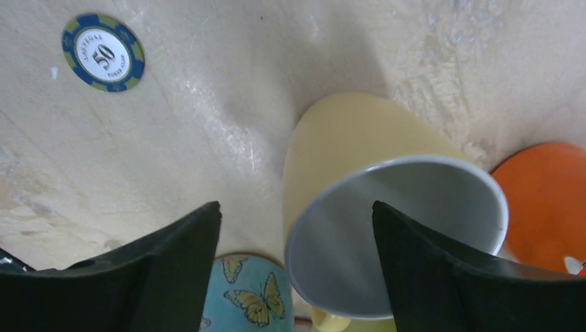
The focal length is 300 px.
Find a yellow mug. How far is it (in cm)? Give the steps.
Position in the image: (369, 155)
Endpoints: (284, 253), (455, 146)
Span in the image = √((455 − 284)² + (253 − 146)²) = 202 px
Physical span ≈ 6.9 cm
Depth = focal length × physical span / span in the image = 300 × 6.9 / 202 = 10.2 cm
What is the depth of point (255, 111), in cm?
18.4
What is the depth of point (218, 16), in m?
0.155
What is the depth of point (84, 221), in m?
0.219
